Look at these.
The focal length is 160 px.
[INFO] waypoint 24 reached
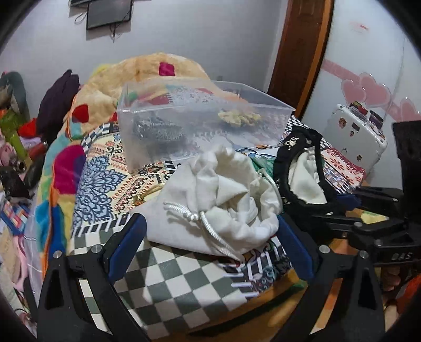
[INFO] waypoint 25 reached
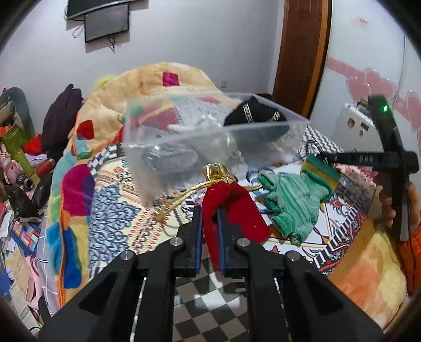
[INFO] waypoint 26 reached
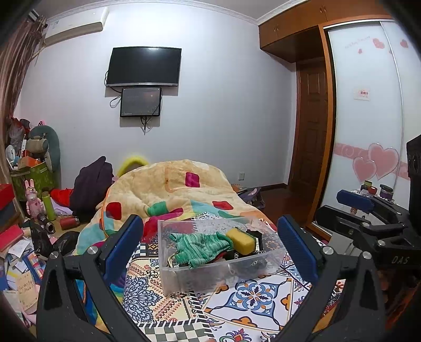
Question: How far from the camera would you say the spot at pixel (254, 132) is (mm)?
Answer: 1995

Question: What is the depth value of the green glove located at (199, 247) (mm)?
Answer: 250

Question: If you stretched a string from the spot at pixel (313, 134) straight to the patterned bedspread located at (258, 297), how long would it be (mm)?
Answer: 2199

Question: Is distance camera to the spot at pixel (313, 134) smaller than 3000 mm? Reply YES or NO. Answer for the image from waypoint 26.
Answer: YES

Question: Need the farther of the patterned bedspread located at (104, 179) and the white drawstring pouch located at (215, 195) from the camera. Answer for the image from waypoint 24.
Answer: patterned bedspread

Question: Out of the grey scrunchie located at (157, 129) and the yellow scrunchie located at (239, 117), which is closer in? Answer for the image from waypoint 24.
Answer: grey scrunchie

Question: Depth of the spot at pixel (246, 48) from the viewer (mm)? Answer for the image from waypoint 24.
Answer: 1580

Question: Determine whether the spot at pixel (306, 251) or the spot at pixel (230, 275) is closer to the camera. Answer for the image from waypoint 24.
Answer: spot at pixel (306, 251)

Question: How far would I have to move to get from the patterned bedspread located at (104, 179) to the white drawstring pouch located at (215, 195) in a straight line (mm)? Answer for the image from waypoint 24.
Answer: 139

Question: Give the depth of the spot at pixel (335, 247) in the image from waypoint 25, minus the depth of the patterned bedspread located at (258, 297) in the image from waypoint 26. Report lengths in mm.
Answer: -97

